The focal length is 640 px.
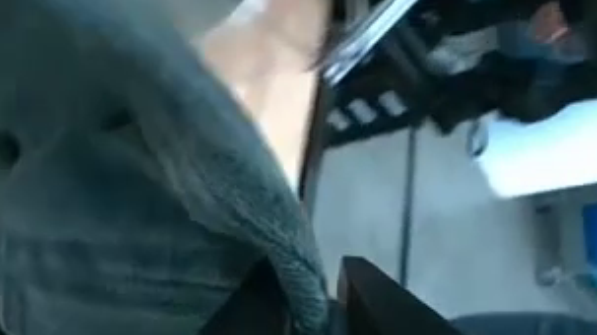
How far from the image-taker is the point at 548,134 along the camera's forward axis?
334.5 centimetres

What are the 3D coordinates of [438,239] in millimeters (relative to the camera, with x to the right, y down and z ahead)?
(636, 333, 3013)

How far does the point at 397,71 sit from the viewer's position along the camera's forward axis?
843 mm

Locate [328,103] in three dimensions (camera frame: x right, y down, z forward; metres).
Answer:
(0.030, -0.069, 0.700)

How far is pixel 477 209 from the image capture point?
351.2cm

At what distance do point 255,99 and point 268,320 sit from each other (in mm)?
520

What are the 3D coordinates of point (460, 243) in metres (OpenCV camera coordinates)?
(0.784, 0.374, 3.219)

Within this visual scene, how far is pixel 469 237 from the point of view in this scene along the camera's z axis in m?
3.332

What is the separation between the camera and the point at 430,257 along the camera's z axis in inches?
114.71

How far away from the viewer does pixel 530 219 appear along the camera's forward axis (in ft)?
13.363

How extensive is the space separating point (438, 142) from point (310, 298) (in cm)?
324.1

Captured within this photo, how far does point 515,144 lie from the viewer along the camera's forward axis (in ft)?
11.358

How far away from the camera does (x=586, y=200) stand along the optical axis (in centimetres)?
366.1

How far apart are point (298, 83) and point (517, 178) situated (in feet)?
10.225

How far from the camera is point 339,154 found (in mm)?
2441

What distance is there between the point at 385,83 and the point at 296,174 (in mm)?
286
